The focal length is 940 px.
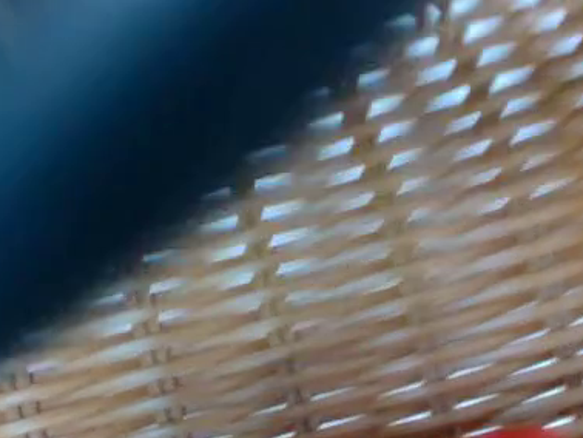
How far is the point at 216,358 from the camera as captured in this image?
0.665 ft

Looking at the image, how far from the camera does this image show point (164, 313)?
0.671 ft

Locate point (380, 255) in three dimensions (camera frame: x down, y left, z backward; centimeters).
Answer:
(0.8, -2.0, -21.2)

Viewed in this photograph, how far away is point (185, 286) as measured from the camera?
207 mm

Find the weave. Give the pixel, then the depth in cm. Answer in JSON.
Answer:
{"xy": [412, 244], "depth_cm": 21.3}

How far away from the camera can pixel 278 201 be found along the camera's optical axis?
0.214 metres

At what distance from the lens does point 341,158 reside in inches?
8.54

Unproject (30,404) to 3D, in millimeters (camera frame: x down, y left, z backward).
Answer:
(40, 56, -197)

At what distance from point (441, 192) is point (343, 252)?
0.026 metres

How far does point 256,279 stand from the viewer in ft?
0.682

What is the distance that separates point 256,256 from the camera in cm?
21.0

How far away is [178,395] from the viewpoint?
0.200m
